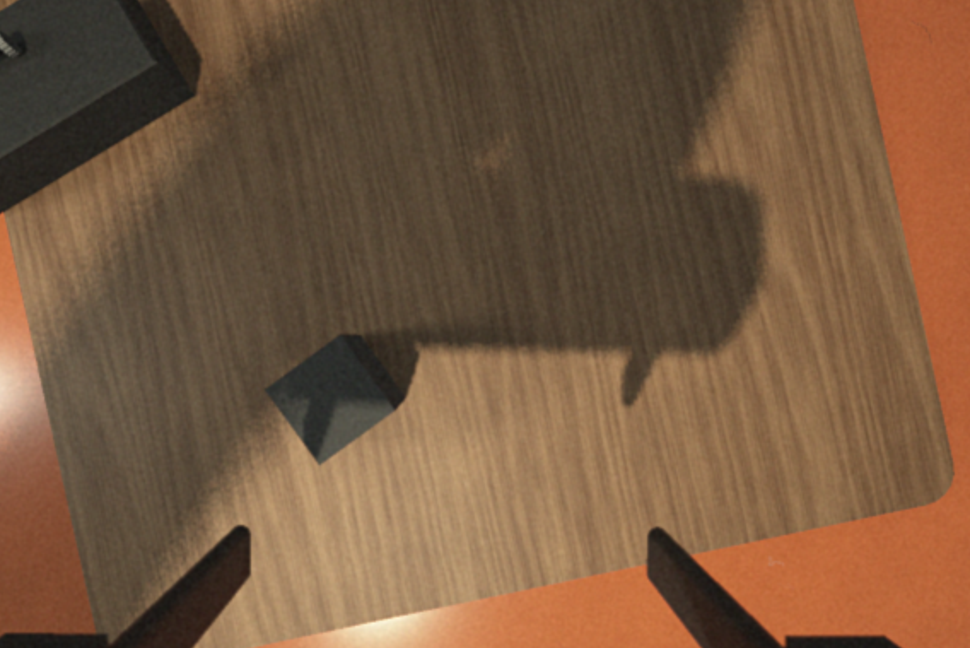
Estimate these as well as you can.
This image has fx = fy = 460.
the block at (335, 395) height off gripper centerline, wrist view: 0.03 m up
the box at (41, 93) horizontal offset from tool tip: 0.14 m left
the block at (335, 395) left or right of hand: left
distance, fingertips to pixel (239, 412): 0.11 m
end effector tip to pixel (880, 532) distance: 0.18 m
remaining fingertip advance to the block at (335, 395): 0.03 m
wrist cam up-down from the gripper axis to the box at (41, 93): 0.13 m up
